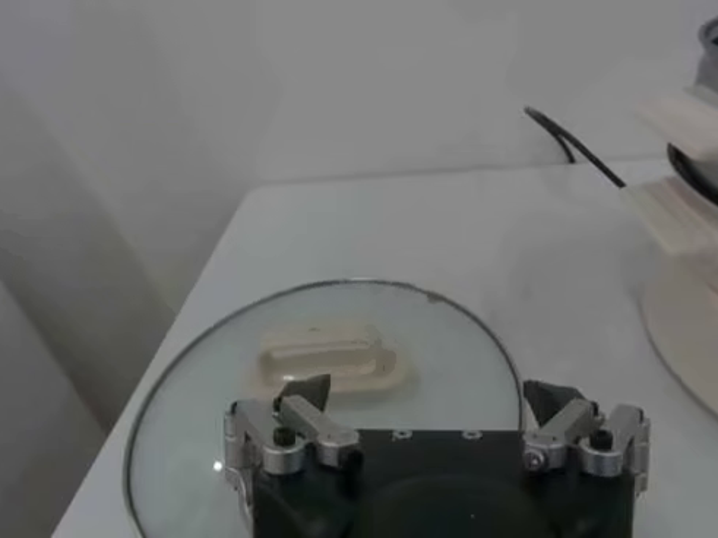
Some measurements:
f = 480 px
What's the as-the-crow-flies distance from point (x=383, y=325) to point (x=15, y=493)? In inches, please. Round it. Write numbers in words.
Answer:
twenty-one inches
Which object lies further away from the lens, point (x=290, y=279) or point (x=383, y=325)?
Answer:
point (x=290, y=279)
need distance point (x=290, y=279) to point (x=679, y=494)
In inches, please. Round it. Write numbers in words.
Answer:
fifteen inches
